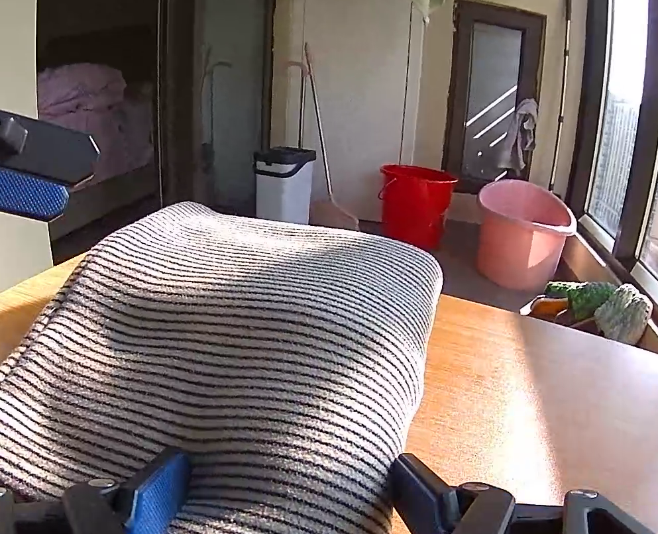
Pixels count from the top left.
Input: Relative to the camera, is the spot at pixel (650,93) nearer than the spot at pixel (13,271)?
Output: nope
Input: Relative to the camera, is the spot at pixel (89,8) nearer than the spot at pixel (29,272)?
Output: nope
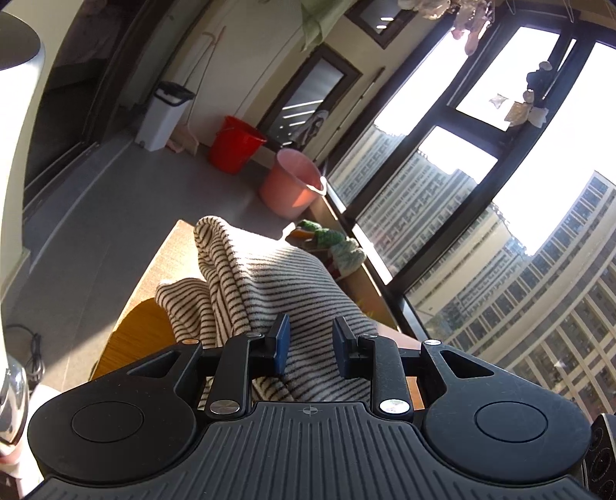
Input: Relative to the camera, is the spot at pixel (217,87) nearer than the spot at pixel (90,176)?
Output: nope
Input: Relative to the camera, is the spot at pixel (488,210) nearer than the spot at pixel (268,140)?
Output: yep
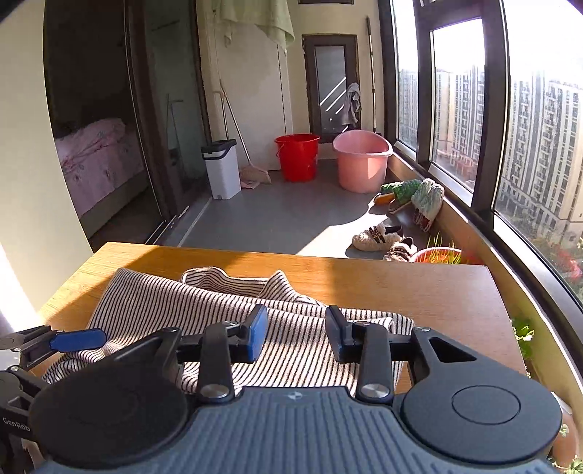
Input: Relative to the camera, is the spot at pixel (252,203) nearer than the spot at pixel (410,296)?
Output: nope
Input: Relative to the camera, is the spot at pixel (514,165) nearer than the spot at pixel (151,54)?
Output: yep
